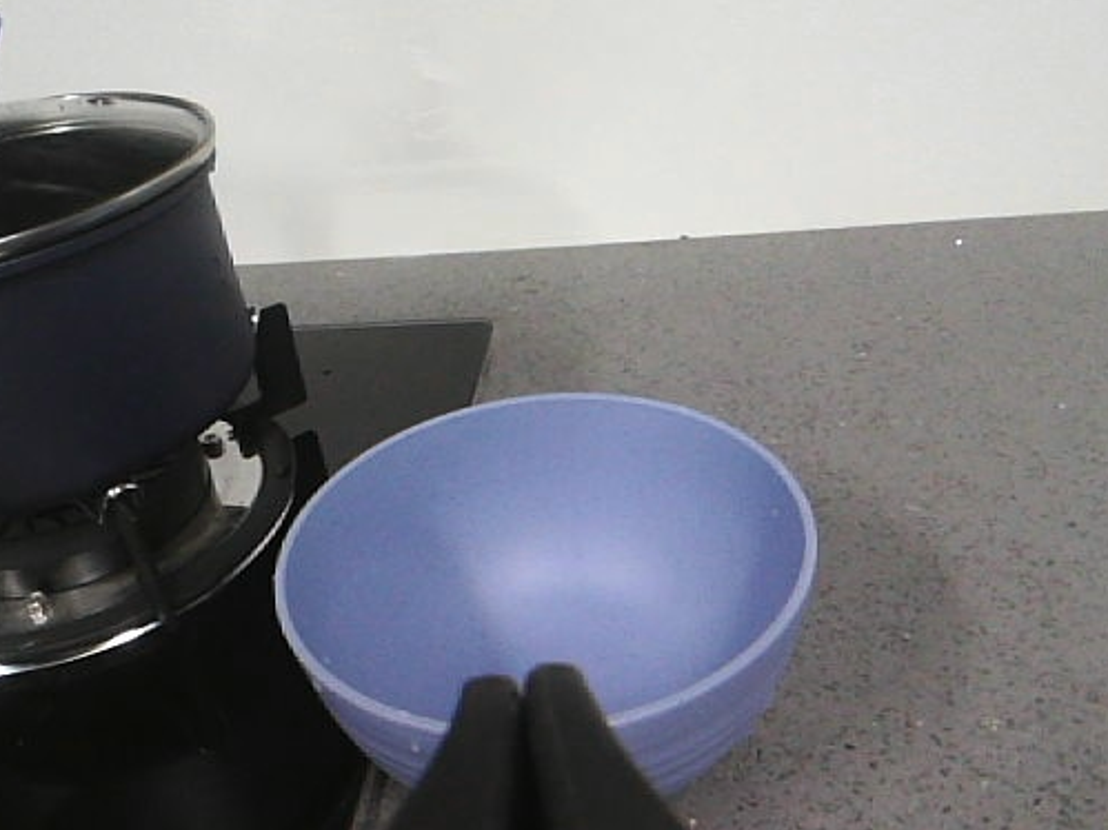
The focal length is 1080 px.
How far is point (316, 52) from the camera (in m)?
0.60
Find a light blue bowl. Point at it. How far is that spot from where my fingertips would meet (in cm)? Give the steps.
Where the fingertips would meet: pixel (532, 751), depth ≈ 11.7 cm
Light blue bowl: pixel (613, 535), depth ≈ 38.9 cm
Ahead = object depth − fingertip depth = 38.9 − 11.7 = 27.2 cm
Right of the fingertips ≈ 3.1 cm
Down from the fingertips ≈ -0.3 cm
Distance = √(ahead² + right² + down²) = √(27.2² + 3.1² + (-0.3)²) = 27.4 cm
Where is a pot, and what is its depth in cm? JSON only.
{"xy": [32, 322], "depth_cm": 31.9}
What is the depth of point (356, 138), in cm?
62.9
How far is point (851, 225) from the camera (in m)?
0.65
